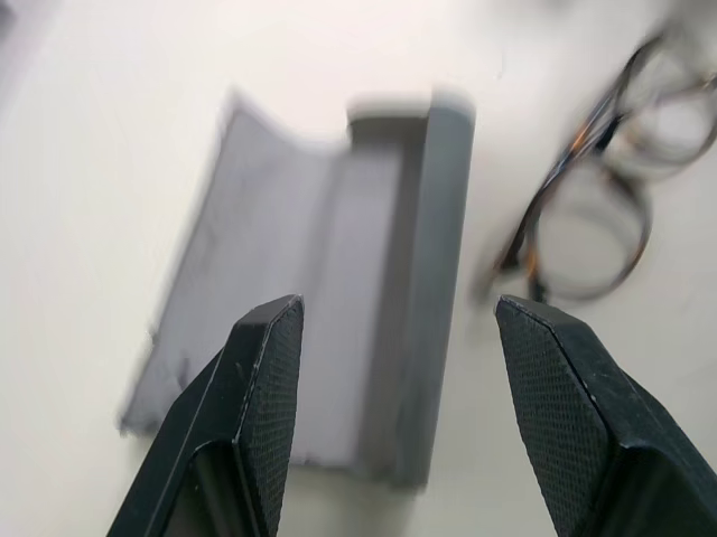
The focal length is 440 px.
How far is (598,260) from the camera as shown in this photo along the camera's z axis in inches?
6.56

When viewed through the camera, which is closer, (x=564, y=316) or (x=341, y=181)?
(x=564, y=316)

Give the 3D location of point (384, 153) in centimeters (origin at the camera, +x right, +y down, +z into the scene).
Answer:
(1.2, -5.5, 21.0)

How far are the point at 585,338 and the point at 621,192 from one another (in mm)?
126

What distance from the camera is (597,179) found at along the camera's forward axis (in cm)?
17.8

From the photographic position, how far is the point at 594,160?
0.181 meters

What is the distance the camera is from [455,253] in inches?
6.21

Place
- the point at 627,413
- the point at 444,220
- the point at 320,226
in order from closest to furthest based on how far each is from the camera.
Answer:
the point at 627,413
the point at 444,220
the point at 320,226

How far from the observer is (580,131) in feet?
0.612

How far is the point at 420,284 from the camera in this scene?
5.74 inches

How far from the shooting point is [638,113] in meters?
0.182

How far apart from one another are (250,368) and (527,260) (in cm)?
13.3

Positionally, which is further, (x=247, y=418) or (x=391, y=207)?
(x=391, y=207)

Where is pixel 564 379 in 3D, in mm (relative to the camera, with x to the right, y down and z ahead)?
(33, 18, 70)

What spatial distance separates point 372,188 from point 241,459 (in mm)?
160

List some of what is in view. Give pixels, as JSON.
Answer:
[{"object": "case", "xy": [336, 303]}, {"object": "glasses", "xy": [587, 214]}]

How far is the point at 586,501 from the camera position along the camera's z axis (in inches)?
2.52

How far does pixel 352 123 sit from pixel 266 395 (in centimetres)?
16.9
